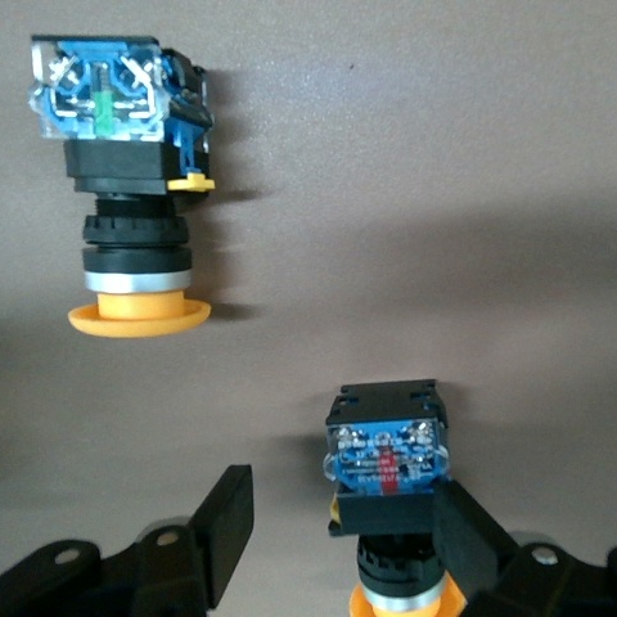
<question>Is the yellow button seen at (x=384, y=476) right of the gripper or left of it?
1. right
2. left</question>
<answer>1</answer>
<question>What is the vertical displacement of the yellow button seen at (x=384, y=476) from the gripper axis in the gripper's frame?</question>
<answer>0.6 inches up.</answer>
